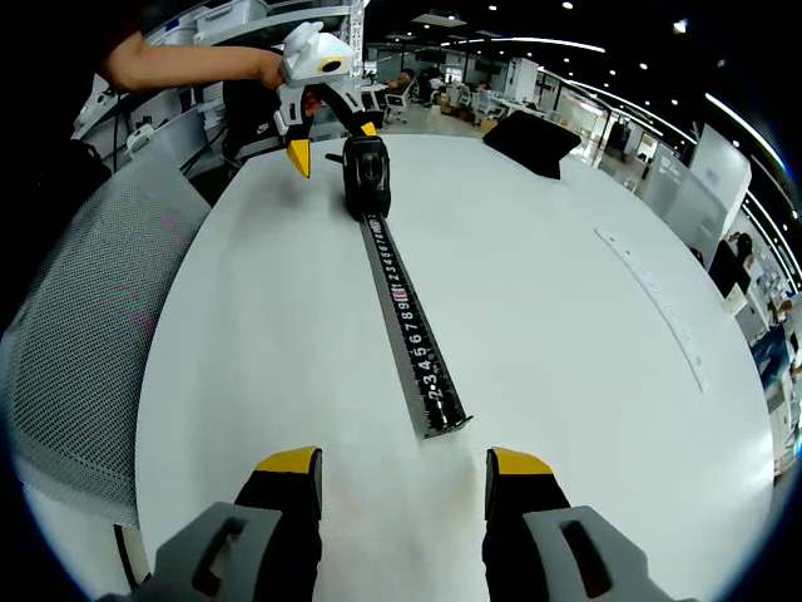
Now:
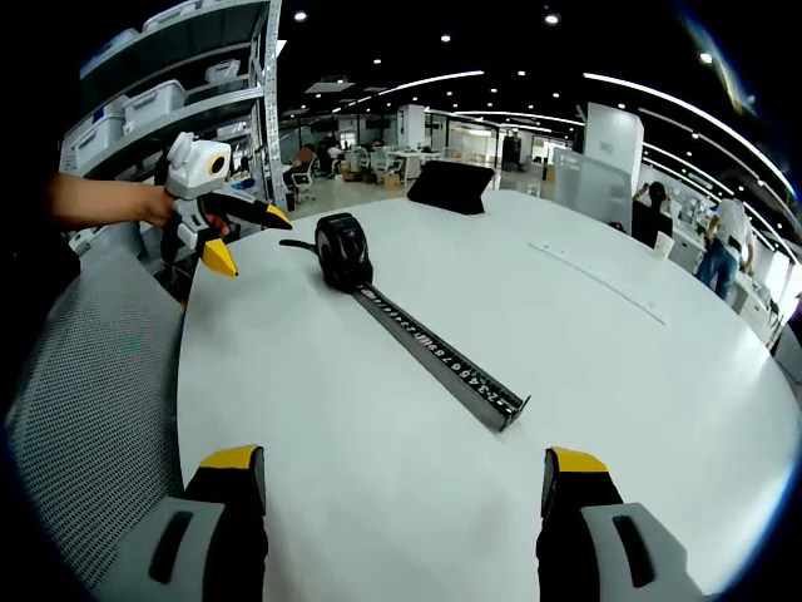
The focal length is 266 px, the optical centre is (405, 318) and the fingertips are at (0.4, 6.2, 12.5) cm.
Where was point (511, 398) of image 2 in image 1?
[455, 405]
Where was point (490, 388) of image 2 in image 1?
[439, 381]
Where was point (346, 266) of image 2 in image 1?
[360, 192]
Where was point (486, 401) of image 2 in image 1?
[422, 398]
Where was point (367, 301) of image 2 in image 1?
[369, 234]
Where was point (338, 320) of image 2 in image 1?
[334, 249]
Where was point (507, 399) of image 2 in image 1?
[449, 405]
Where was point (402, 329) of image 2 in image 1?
[384, 275]
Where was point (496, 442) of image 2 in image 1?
[418, 449]
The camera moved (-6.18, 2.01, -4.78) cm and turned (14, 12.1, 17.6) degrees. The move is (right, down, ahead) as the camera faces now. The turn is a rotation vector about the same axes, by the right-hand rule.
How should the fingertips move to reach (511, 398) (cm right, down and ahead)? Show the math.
Match in image 1: (455, 405)
Lens distortion: too large to triangulate
Estimated depth ≈ 18.3 cm
Right of the camera ≈ 8.0 cm
Down from the camera ≈ 6.0 cm
From the fingertips = (right, down, depth) − fingertips = (8.0, 6.0, 18.3) − (0.4, 6.2, 12.5) = (7.6, -0.2, 5.8) cm
Would closing now pinch that exact spot? no
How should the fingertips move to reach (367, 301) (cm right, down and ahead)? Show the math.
Match in image 1: (369, 234)
Lens distortion: small
Corrected for the turn = (369, 234) rotated by (-14, -12.1, -17.6) degrees = (298, 322)
Shift in x = 298 − 367 = -69 px
Pixels from centre = 298 − 405 = -107 px
Depth = (focal length × move right − pixels from centre × move ahead) / shift = (266 × (-6.18) − (-107) × (-4.78)) / (-69) = (-1643.88 − 511.46) / (-69) = -2155.34 / (-69) = 31.2 cm
Right of the camera = (x − centre x) × depth / focal length = (367 − 405) × 31.2 / 266 = -4.5 cm
Down from the camera = (y − centre y) × depth / focal length = (301 − 318) × 31.2 / 266 = -2.0 cm
From the fingertips = (right, down, depth) − fingertips = (-4.5, -2.0, 31.2) − (0.4, 6.2, 12.5) = (-4.9, -8.2, 18.7) cm
Would closing now pinch that exact spot? no
